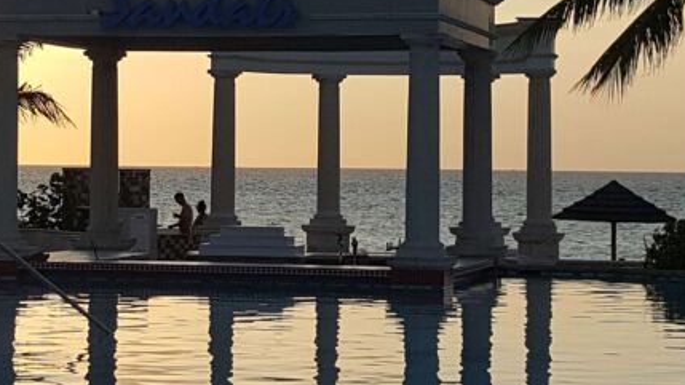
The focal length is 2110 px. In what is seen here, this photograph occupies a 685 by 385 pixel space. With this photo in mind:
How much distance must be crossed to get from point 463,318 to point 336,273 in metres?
5.78

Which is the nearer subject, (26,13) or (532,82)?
(26,13)

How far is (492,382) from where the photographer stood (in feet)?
68.7

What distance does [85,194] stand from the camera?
171 ft

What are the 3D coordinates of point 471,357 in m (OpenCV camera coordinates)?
(1.44, 1.84, 23.75)

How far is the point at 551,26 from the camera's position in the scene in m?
41.2

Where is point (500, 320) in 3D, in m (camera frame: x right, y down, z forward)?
(2.19, 1.77, 29.53)

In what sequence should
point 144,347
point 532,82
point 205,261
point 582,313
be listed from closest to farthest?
1. point 144,347
2. point 582,313
3. point 205,261
4. point 532,82

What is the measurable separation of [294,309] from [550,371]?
952cm

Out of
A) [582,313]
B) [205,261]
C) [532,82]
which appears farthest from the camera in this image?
[532,82]

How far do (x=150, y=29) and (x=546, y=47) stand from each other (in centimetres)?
1232

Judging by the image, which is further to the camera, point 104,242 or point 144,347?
point 104,242

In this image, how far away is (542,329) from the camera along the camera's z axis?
28.0 m

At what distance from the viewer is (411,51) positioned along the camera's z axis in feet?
114

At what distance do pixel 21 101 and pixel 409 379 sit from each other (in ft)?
122

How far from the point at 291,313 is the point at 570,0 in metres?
13.4

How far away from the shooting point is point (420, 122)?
34452 mm

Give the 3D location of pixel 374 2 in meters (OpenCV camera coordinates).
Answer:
(0.52, -3.10, 34.37)

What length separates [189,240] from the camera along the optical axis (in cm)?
4301

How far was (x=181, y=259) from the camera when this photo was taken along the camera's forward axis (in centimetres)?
3921

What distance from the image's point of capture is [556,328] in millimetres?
28308

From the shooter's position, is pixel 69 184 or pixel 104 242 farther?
pixel 69 184

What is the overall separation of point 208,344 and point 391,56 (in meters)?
22.2
